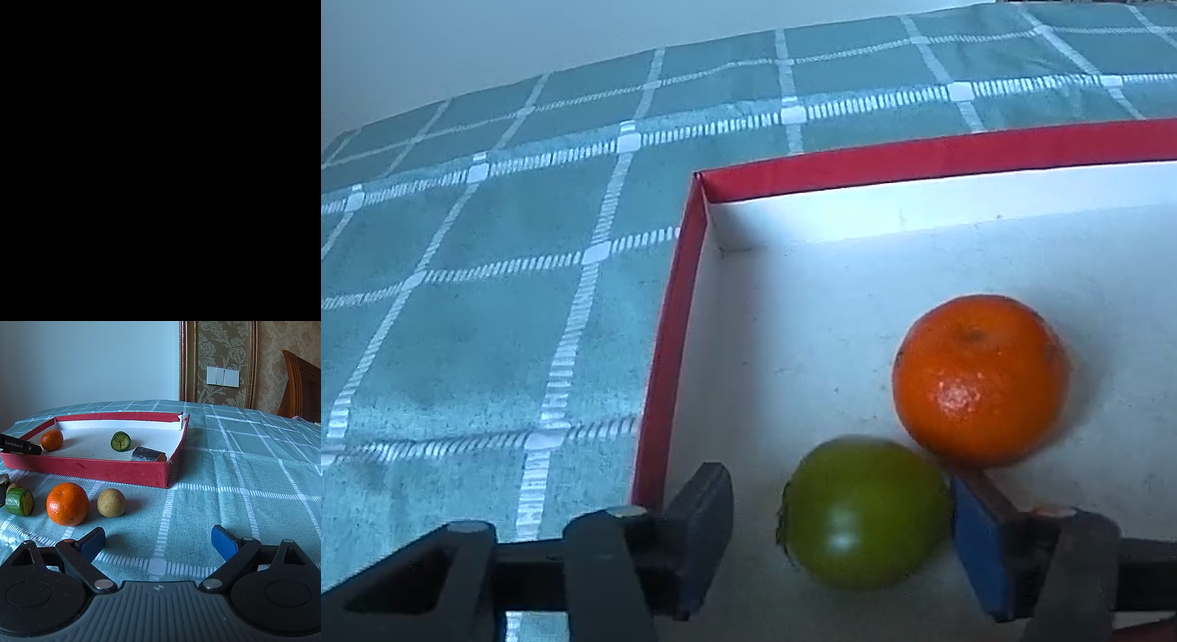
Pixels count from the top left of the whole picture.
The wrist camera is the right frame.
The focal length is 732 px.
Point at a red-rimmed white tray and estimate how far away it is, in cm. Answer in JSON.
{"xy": [1059, 143], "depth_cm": 26.6}
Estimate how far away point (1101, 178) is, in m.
0.27
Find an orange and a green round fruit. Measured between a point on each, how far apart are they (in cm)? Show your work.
Orange: pixel (981, 380), depth ≈ 16.8 cm
Green round fruit: pixel (862, 526), depth ≈ 14.3 cm
Difference across the image ≈ 3.9 cm
Depth difference = 16.8 - 14.3 = 2.5 cm
Straight-line distance = sqrt(difference across the image^2 + depth difference^2) = sqrt(3.9^2 + 2.5^2) = 4.6 cm
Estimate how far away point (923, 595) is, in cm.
15.7
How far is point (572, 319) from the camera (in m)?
0.26
